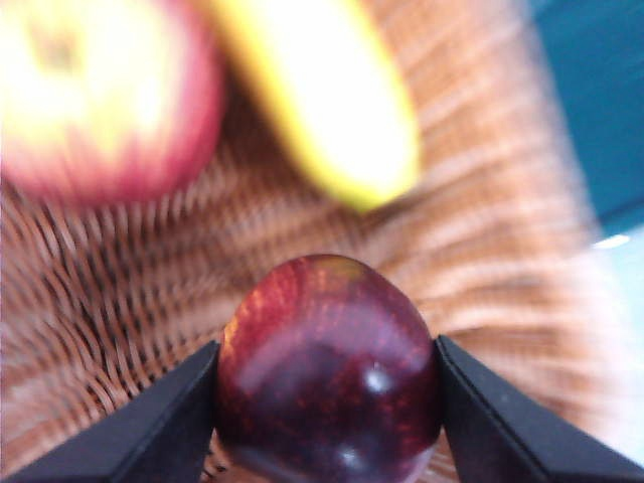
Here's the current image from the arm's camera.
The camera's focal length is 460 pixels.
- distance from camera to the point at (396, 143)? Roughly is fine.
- ~0.17 meters
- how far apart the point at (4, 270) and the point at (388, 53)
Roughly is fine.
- ~0.16 meters
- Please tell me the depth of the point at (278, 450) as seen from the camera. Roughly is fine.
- ~0.10 meters
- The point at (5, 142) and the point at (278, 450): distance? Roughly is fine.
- ~0.11 meters
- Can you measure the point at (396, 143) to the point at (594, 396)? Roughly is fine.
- ~0.11 meters
